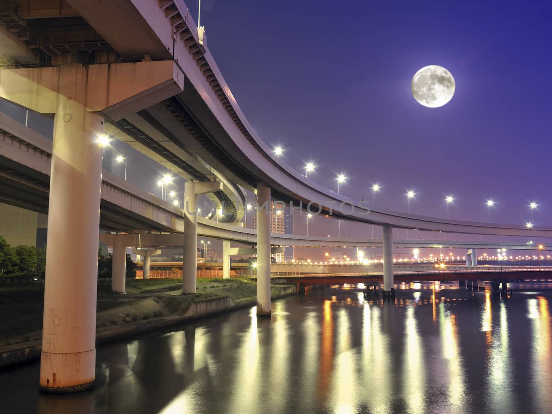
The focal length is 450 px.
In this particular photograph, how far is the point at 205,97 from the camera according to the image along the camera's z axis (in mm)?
21056

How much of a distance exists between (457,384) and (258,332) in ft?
57.4

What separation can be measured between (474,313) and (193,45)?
45450 mm

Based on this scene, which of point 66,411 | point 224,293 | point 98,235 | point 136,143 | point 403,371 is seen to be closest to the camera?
point 66,411

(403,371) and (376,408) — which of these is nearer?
(376,408)

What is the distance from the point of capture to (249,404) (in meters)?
15.3

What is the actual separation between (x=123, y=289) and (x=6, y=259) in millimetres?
17147

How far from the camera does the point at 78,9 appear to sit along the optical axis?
12753mm

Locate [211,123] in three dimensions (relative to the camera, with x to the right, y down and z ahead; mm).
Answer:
(-3542, -4580, 24479)

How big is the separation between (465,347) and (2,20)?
28743 mm

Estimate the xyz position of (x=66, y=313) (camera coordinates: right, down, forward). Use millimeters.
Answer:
(-7090, 3613, 15197)

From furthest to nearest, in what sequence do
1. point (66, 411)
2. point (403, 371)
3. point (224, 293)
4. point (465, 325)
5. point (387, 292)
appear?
1. point (387, 292)
2. point (224, 293)
3. point (465, 325)
4. point (403, 371)
5. point (66, 411)

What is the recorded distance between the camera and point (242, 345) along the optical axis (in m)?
27.7

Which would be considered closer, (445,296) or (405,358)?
(405,358)

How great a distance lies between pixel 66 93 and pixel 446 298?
7116 cm

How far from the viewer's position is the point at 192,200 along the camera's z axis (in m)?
48.7

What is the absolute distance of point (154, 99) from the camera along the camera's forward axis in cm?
1718

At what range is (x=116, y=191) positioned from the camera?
34764 millimetres

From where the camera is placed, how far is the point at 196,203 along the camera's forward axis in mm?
49386

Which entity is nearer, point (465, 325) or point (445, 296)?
point (465, 325)

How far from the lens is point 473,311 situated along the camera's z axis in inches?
2096

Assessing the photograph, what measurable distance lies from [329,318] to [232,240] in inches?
1396

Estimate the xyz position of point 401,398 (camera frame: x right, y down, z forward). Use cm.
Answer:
(451, 685, 1604)
